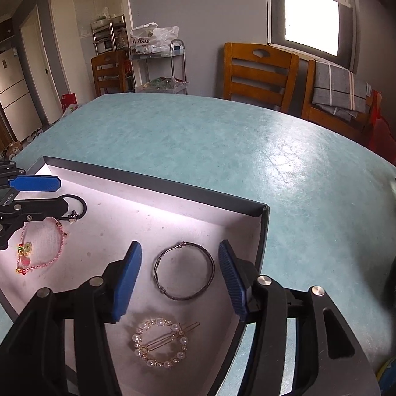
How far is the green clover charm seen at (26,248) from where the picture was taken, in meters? 0.138 meters
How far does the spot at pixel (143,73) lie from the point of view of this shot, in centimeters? 116.1 centimeters
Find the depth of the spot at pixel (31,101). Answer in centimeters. 187.4 centimeters
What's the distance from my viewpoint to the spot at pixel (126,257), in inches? 3.7 inches
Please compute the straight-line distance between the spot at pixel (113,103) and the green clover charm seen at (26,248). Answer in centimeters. 41.6 centimeters
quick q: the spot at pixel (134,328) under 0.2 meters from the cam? yes
